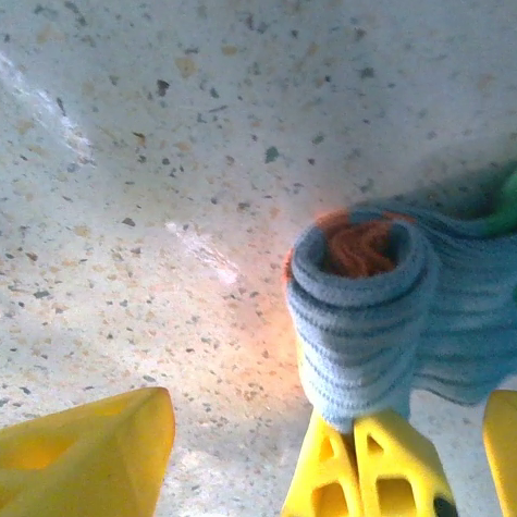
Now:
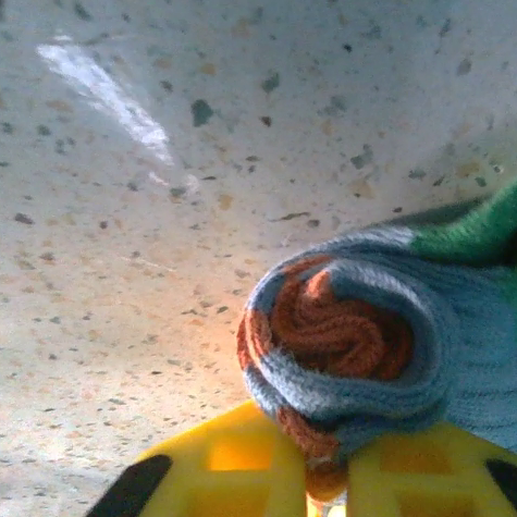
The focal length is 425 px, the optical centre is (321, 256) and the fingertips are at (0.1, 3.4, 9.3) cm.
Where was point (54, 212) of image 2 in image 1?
[153, 217]
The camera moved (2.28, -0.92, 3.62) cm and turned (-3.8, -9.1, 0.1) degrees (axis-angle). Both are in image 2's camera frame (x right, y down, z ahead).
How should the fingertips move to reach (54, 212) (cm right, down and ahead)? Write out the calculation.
Same point in image 1: (153, 217)
Lens distortion: small
Without the rotation = (153, 217) rotated by (3.8, 9.1, -0.1) degrees = (226, 191)
Disparity in x = 226 - 54 = 172 px
Pixels from centre = 226 - 321 = -95 px
Depth = (focal length * move right - pixels from centre * move ahead) / disparity = (425 * 2.28 - (-95) * 3.62) / 172 = (969 - (-343.9)) / 172 = 1312.9 / 172 = 7.6 cm
Right of the camera = (x - centre x) * depth / focal length = (54 - 321) * 7.6 / 425 = -4.8 cm
Down from the camera = (y - centre y) * depth / focal length = (212 - 256) * 7.6 / 425 = -0.8 cm
Offset = (right, down, depth) - fingertips = (-4.8, -0.8, 7.6) - (0.1, 3.4, 9.3) = (-4.9, -4.2, -1.7) cm
Is that point where the fingertips would close? no
